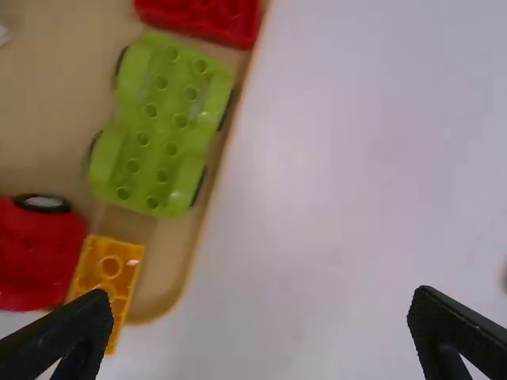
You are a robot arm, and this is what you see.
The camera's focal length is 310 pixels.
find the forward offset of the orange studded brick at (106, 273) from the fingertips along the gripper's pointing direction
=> Approx. 6.7 centimetres.
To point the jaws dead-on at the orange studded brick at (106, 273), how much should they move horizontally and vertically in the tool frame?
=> 8.8 centimetres to the left, 4.6 centimetres down.
